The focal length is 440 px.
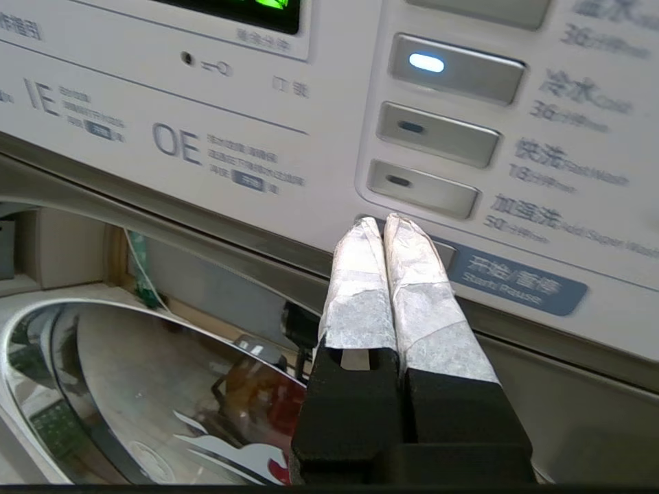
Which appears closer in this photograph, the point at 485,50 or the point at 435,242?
the point at 485,50

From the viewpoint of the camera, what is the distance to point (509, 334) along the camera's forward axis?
5.62 inches

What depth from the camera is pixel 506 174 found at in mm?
112

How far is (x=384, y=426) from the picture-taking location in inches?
2.86

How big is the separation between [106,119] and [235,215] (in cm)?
5.4

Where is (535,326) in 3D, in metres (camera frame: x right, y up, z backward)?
(0.065, -0.025, -0.137)

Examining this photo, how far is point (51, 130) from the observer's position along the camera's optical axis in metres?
0.170

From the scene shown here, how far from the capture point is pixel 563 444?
16.3cm

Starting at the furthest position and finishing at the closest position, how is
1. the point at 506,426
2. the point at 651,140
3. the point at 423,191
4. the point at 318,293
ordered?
1. the point at 318,293
2. the point at 423,191
3. the point at 651,140
4. the point at 506,426

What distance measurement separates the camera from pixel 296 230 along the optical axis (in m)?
0.151

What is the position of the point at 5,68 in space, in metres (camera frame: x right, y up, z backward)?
(-0.113, 0.063, -0.159)

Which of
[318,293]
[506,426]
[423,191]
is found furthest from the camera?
[318,293]

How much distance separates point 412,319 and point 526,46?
6.3 cm

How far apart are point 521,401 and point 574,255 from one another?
0.222 ft

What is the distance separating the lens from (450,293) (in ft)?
0.325

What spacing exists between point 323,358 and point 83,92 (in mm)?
127

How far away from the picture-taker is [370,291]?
10.1cm

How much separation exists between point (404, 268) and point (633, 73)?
0.063 metres

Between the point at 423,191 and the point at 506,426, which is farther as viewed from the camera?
the point at 423,191

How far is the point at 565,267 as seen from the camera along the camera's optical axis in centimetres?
12.1

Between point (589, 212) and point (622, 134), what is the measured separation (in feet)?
0.068

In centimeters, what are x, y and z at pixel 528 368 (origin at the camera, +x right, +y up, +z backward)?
(6.8, -4.1, -14.8)
